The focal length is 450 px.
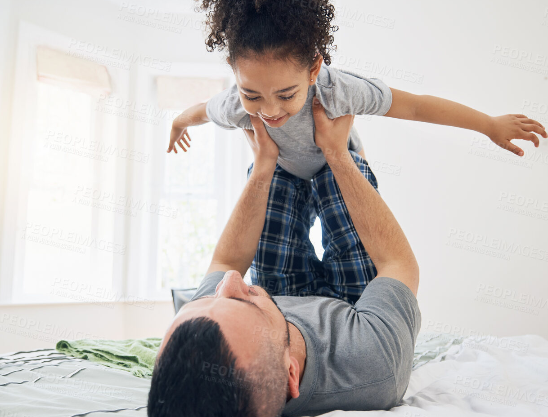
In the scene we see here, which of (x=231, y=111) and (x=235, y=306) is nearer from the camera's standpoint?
(x=235, y=306)

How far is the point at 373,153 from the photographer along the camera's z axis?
340 centimetres

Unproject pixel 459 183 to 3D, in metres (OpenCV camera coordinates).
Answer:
(1.21, -0.16, 2.92)

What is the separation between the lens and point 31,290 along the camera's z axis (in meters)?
3.46

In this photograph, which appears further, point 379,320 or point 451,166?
point 451,166

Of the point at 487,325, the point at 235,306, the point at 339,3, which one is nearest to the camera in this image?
the point at 235,306

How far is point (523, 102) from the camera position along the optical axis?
2.72 metres

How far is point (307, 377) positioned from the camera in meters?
0.90

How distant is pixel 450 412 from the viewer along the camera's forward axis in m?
0.82

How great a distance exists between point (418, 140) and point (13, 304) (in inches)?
121

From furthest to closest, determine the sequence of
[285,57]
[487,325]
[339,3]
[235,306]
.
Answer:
[339,3]
[487,325]
[285,57]
[235,306]

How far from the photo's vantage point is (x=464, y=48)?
2.94m

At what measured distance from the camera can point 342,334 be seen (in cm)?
98

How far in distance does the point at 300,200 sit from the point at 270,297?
709 mm

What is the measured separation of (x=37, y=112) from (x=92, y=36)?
87 cm

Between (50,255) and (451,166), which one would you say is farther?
(50,255)

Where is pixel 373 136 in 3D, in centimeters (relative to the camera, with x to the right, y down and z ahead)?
(75, -54, 339)

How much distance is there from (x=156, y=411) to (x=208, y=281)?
0.56 meters

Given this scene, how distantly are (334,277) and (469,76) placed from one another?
2069 millimetres

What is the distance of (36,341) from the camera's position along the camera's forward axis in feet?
10.5

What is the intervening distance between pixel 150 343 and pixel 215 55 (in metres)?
3.26

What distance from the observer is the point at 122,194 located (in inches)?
158

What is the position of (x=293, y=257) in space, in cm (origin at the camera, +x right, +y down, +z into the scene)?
(7, 17, 154)
